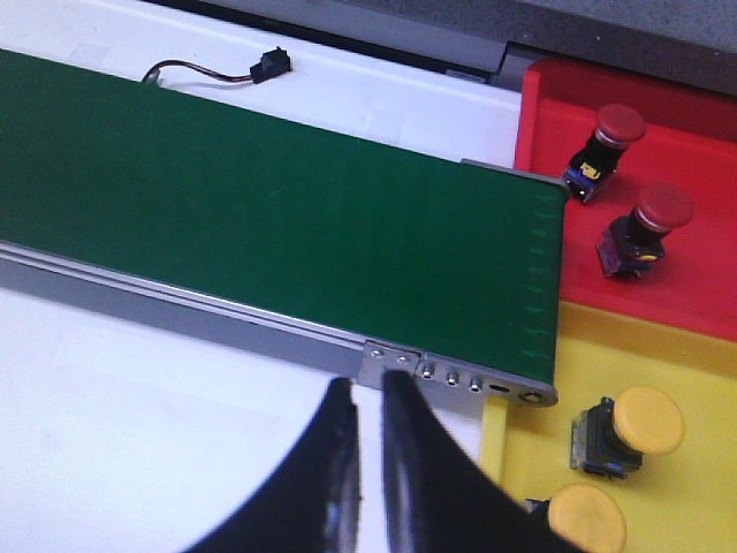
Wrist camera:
Q1. Which side of the red button located at [617, 120] would you tap to send it away from the middle of the picture, left or right?
1) right
2) left
A1. 2)

Q2. Should a stitched panorama frame go on the right or left edge to reveal more space on the side of the gripper opposite the yellow button located at [648, 419]?
1) right
2) left
A2. 2)

